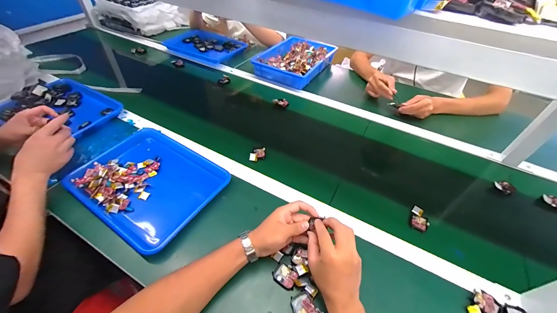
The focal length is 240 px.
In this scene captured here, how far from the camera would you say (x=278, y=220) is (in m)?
0.45

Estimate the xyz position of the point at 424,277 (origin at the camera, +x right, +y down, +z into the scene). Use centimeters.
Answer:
(29.2, 24.1, 48.4)

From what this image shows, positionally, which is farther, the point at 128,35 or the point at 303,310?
the point at 128,35

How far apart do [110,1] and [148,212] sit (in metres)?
1.12

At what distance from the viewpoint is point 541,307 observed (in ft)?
1.38

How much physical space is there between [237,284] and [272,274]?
0.07 metres

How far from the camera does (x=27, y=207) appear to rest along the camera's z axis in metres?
0.49

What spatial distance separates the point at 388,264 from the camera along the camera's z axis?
52.0 cm

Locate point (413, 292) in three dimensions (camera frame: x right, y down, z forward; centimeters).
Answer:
(26.7, 26.9, 48.0)

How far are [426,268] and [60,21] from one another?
2142 millimetres

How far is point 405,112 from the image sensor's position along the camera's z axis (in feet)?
2.66

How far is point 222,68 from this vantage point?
39.37 inches

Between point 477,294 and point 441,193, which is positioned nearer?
point 477,294

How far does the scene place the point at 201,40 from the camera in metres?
1.11

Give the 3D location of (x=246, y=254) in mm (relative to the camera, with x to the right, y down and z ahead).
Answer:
(-57, 175, 433)

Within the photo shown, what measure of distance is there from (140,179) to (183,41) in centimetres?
80.6

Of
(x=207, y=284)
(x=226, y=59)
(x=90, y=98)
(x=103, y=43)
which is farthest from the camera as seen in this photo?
(x=103, y=43)

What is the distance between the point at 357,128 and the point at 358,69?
1.170 ft

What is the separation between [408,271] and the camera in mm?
500

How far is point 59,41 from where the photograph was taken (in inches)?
48.54

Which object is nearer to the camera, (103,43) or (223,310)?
(223,310)

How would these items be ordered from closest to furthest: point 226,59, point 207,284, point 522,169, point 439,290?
point 207,284 → point 439,290 → point 522,169 → point 226,59

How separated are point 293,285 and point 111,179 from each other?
483mm
